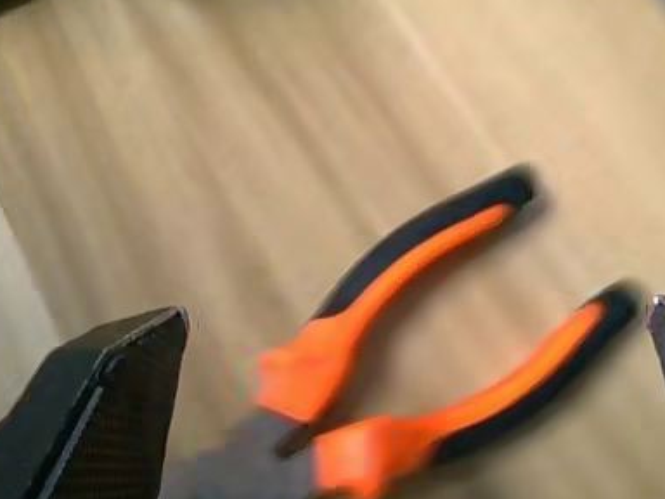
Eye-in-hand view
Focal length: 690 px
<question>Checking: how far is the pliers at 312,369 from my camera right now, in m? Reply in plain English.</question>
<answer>The estimated depth of the pliers at 312,369 from the camera is 0.166 m.</answer>
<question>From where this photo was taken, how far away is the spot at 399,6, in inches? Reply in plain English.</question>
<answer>The spot at 399,6 appears at a camera distance of 9.4 in.</answer>
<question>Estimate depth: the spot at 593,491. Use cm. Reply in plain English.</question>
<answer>The depth of the spot at 593,491 is 17.9 cm.</answer>
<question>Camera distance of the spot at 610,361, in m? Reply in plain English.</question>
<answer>Measured from the camera, the spot at 610,361 is 0.193 m away.</answer>
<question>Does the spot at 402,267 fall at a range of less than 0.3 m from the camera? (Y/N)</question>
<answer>Y</answer>
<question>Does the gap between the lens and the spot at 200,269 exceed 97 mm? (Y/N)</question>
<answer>Y</answer>
